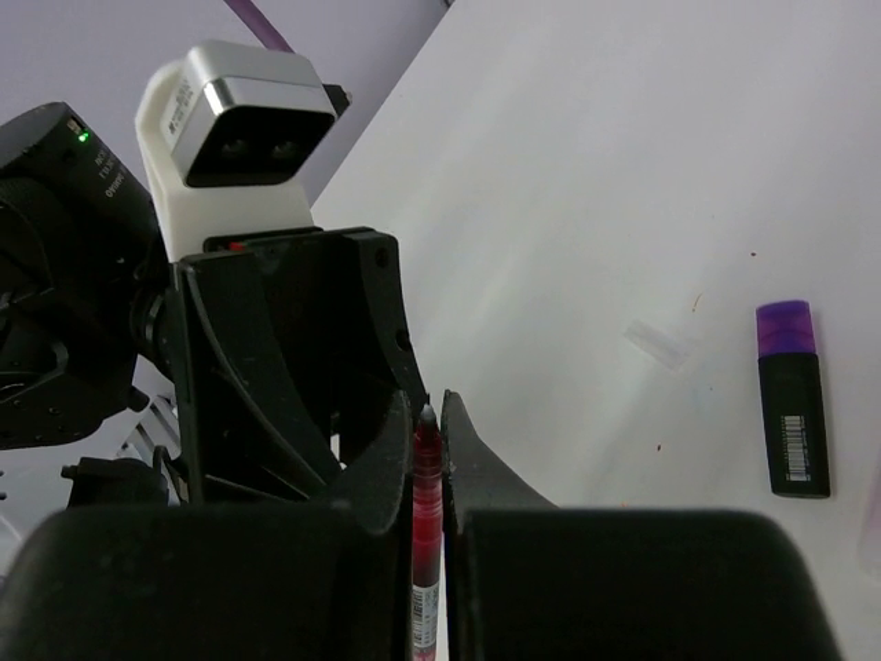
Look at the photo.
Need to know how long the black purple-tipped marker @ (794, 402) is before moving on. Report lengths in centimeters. about 10.5 centimeters
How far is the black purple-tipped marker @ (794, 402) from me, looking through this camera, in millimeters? about 270 millimeters
